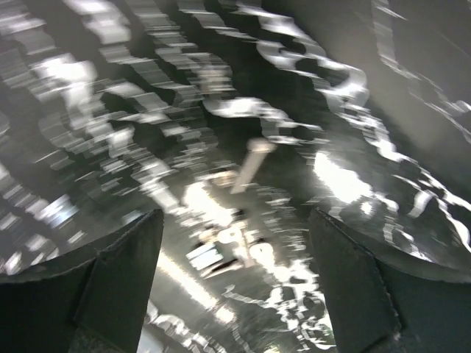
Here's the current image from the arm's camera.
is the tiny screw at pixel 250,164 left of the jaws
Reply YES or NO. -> NO
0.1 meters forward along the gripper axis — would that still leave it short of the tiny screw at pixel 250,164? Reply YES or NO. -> NO
